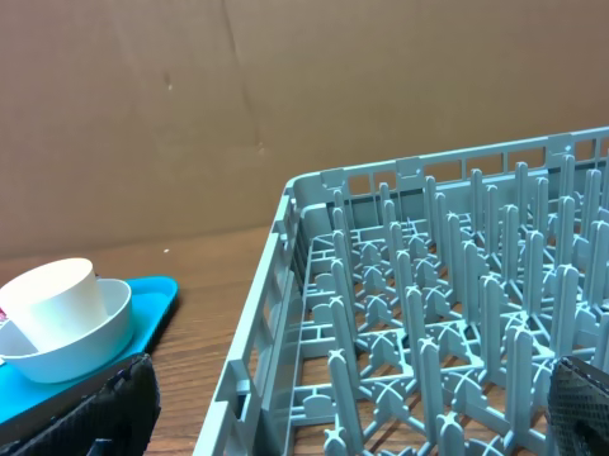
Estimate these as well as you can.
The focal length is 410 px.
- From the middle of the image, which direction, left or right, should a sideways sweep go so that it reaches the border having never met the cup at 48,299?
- right
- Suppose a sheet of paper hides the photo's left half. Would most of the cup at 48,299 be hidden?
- yes
